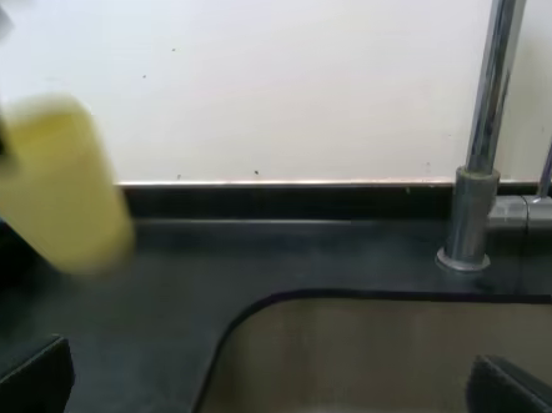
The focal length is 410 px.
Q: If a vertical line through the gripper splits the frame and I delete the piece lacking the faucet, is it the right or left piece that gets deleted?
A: left
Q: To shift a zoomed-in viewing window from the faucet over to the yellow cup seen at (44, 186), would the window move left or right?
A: left
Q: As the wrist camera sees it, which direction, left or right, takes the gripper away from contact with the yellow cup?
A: right
